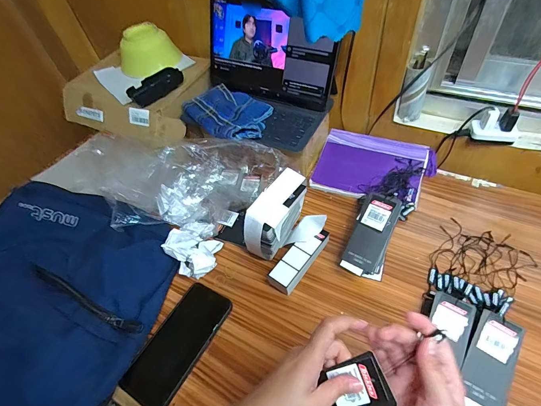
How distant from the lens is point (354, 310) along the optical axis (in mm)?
453

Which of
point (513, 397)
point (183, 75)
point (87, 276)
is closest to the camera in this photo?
point (513, 397)

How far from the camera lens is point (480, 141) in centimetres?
54.9

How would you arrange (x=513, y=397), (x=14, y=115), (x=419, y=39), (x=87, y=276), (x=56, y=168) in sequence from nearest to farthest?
(x=513, y=397) < (x=87, y=276) < (x=419, y=39) < (x=56, y=168) < (x=14, y=115)

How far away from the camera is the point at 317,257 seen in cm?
51.6

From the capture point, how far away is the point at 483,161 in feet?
1.878

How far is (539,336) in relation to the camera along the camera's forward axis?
1.329ft

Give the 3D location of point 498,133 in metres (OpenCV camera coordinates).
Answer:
(0.398, -0.121, 0.531)

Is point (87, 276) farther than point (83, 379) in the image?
Yes

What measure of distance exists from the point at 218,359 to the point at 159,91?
52.2 centimetres

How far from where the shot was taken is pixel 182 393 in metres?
0.407

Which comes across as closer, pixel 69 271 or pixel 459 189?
pixel 69 271

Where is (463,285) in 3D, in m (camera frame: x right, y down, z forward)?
(0.288, 0.124, 0.447)

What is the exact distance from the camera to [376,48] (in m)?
0.532

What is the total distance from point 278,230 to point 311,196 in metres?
0.141

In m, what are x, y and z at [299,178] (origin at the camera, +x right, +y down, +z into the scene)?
(0.049, -0.039, 0.504)

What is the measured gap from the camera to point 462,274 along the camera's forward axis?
1.520 feet

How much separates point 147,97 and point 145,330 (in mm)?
437

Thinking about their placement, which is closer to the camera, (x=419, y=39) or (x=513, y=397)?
(x=513, y=397)

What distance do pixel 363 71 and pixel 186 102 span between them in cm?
35.0

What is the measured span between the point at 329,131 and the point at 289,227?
0.849ft

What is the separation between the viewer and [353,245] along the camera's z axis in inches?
18.38

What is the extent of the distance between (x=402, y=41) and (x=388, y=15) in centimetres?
4.6
